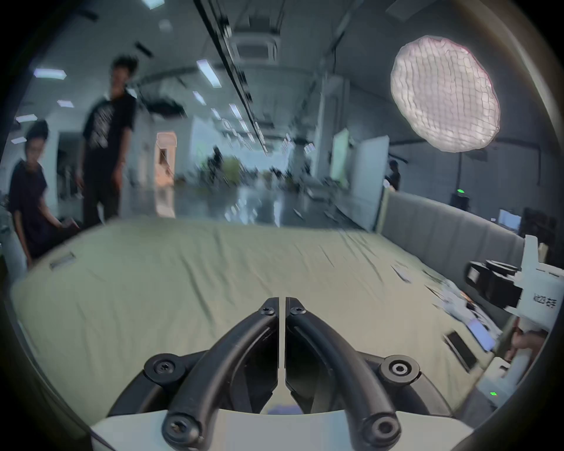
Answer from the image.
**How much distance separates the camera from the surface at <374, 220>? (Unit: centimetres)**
267

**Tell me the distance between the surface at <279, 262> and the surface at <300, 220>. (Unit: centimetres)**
259

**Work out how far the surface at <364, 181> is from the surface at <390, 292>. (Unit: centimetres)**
311

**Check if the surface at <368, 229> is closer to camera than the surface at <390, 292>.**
nope

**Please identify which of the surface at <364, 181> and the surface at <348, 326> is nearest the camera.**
surface at <348, 326>

